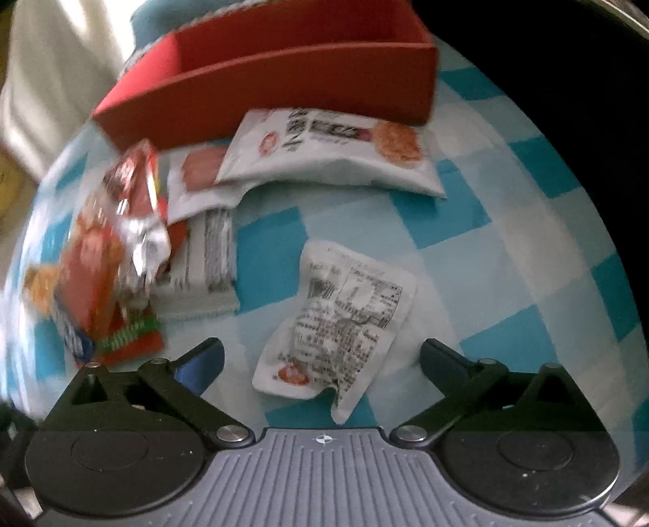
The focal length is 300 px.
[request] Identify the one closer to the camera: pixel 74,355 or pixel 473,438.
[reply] pixel 473,438
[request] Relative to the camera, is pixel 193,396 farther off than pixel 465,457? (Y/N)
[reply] Y
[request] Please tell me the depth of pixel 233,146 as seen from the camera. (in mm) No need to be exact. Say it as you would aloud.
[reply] one hundred seventy-six millimetres
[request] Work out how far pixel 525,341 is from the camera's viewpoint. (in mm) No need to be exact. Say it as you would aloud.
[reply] one hundred thirty-seven millimetres
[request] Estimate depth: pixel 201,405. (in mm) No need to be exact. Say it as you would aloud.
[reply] sixty-six millimetres
